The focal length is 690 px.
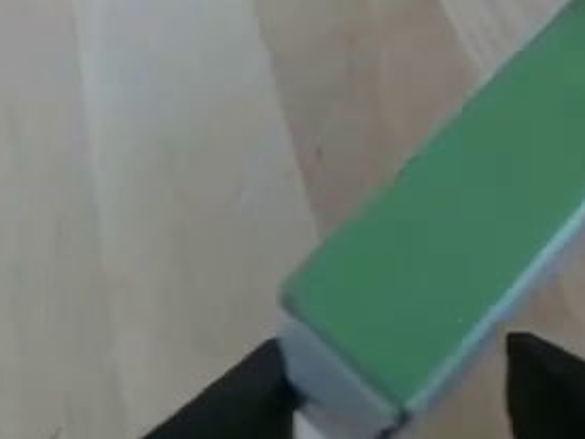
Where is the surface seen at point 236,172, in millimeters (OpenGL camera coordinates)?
(-13, 11, -159)

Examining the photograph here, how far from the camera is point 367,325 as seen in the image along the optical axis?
7.3cm

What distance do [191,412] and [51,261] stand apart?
83 millimetres

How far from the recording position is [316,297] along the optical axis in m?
0.075

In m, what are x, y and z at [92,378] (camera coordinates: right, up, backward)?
(-0.040, -0.032, -0.139)

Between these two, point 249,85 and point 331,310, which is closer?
point 331,310

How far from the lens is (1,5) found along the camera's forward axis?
0.184 m

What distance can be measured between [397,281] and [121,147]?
105 millimetres

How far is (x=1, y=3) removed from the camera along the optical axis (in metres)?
0.185

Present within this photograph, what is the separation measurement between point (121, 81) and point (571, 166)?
123 millimetres

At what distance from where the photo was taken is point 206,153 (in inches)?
6.37

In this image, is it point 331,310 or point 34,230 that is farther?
point 34,230

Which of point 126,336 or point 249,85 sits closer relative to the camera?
point 126,336

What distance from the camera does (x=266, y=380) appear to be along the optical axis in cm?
8.8

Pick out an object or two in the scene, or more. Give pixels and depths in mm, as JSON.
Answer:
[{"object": "green-edged box", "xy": [539, 166], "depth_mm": 77}]

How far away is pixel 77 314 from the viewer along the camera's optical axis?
145mm

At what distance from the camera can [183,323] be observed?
0.143 meters

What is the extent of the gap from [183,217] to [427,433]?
6.9cm
